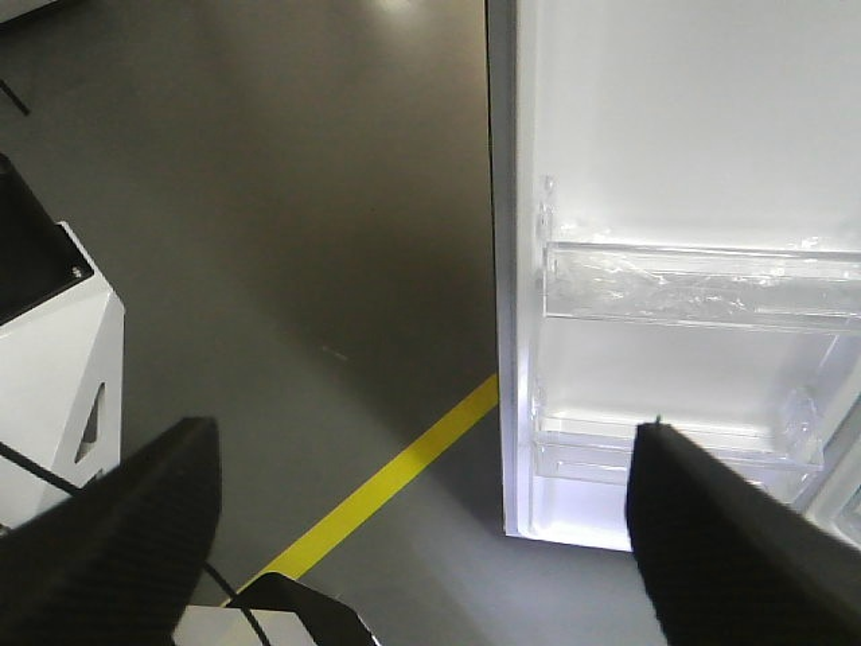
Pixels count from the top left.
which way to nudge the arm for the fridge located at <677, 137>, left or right Right
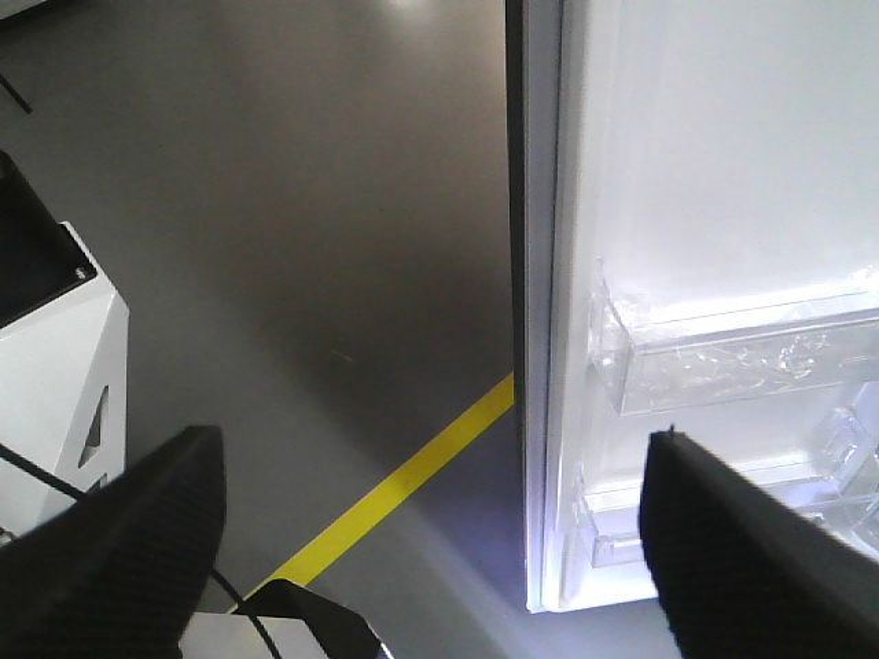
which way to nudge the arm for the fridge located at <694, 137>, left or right Right
